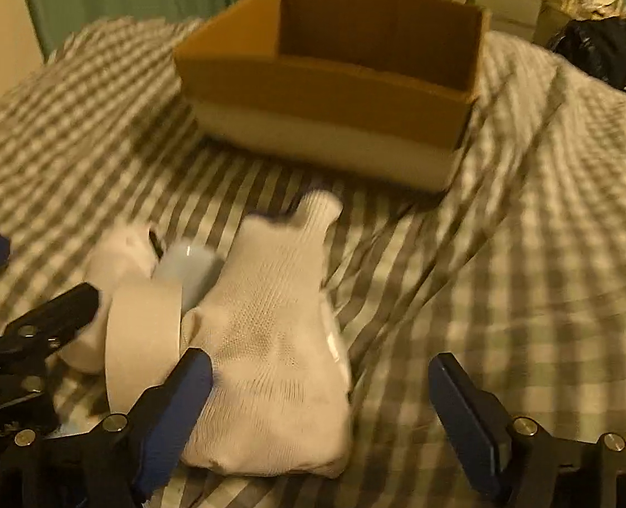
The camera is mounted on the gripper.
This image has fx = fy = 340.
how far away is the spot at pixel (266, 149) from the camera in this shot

26.8 centimeters

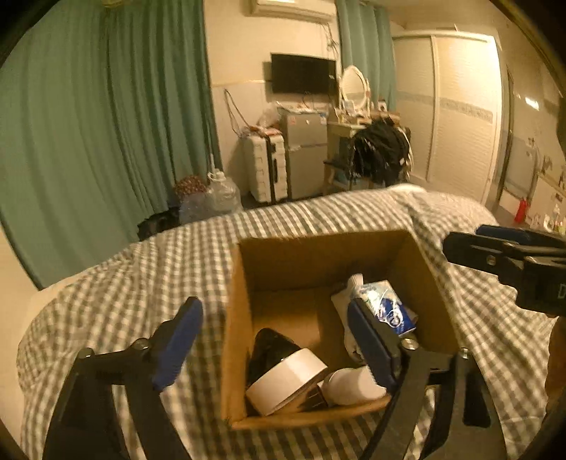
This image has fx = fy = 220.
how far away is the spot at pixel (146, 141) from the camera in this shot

161.8 centimeters

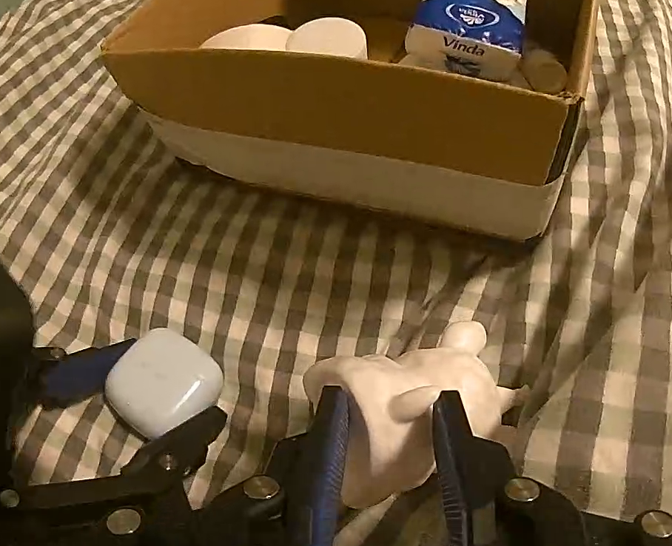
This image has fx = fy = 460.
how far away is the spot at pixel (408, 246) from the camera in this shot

22.3 centimeters

